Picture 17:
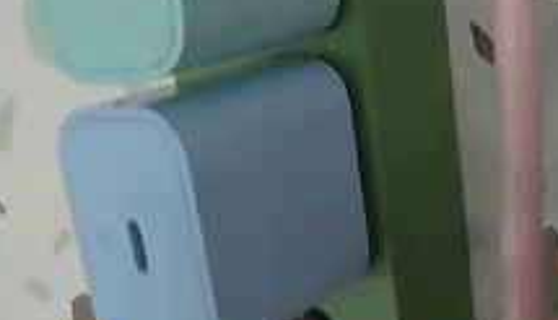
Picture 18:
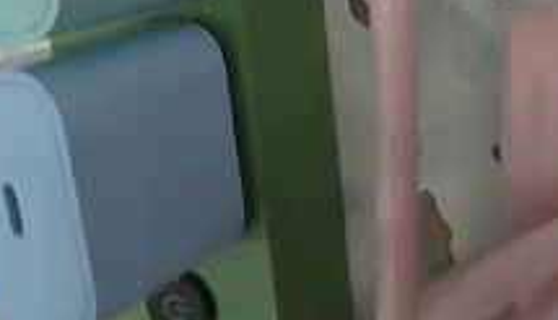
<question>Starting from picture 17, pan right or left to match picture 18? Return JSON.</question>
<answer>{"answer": "right"}</answer>
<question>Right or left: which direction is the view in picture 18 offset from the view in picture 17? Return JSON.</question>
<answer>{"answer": "right"}</answer>
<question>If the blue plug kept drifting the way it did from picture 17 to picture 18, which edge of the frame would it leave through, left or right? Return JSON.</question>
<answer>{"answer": "left"}</answer>
